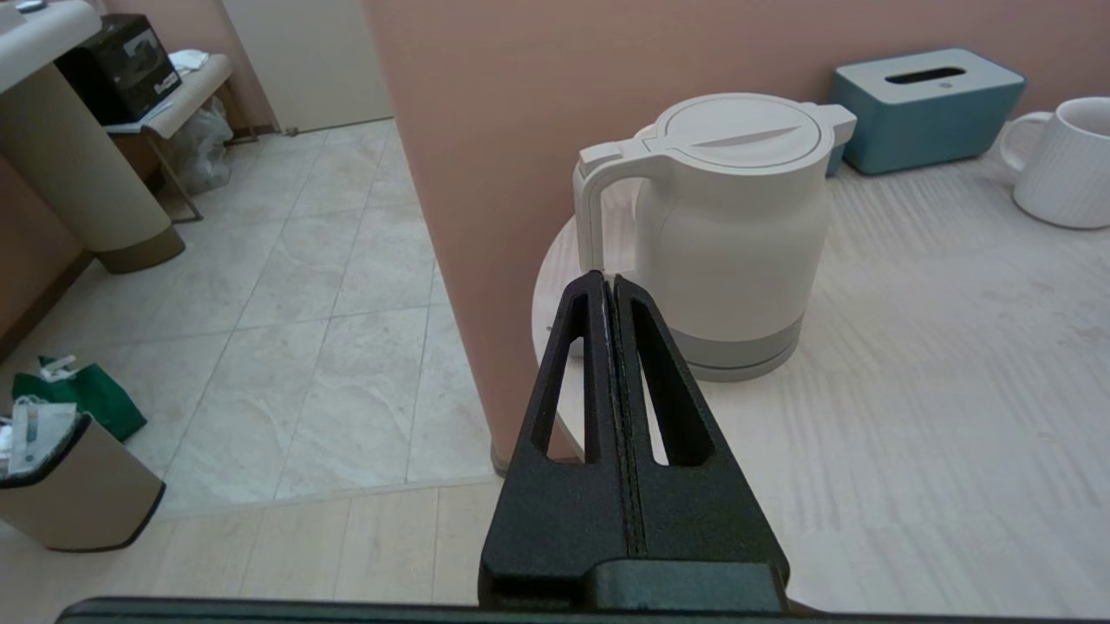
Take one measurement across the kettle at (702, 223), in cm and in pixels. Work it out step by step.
Real span ~ 17.8 cm
Opposite edges: (574, 190), (820, 255)
Span in the image = sqrt((820 - 574)**2 + (255 - 190)**2) = 254 px
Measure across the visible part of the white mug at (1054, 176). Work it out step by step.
Real span ~ 10.6 cm
Opposite edges: (1054, 113), (1054, 224)
Span in the image = 224 - 113 = 111 px
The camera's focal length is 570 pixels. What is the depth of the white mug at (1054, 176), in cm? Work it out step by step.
Depth = focal length * real span / span in the image = 570 * 10.6 / 111 = 54.4 cm
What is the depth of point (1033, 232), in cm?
56.3
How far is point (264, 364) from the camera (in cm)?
154.6
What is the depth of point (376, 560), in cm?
114.0
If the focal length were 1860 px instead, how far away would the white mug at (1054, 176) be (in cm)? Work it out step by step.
Depth = focal length * real span / span in the image = 1860 * 10.6 / 111 = 177.6 cm
